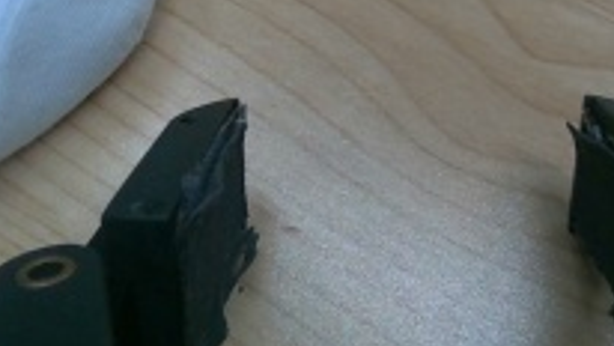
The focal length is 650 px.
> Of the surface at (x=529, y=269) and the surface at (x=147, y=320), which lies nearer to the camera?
The closer one is the surface at (x=147, y=320).
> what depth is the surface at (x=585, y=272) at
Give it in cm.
Maybe 10 centimetres.
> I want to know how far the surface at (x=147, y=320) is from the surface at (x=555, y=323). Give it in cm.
About 6 centimetres, straight-line.
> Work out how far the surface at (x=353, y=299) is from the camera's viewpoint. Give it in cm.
I'd estimate 11 centimetres.
